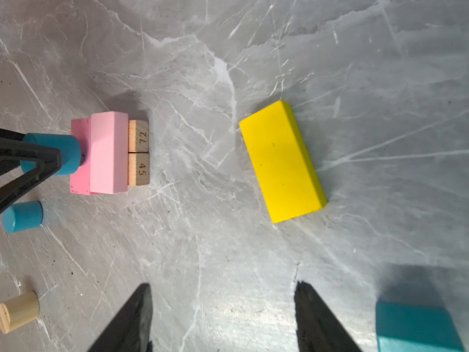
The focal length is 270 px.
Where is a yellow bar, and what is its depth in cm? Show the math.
Pixel: (282, 160)
Edge pixels: (261, 109), (301, 215)
Apparent size = sqrt((301 - 261)**2 + (215 - 109)**2) = 113 px
Physical size ~ 6.0 cm
Depth = focal length * physical size / apparent size = 270 * 6.0 / 113 = 14.3 cm
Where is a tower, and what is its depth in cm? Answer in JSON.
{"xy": [104, 152], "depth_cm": 20.8}
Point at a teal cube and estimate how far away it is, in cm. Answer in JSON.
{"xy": [421, 342], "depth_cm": 10.5}
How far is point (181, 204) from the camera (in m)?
0.21
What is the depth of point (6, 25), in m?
0.37
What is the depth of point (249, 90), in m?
0.18
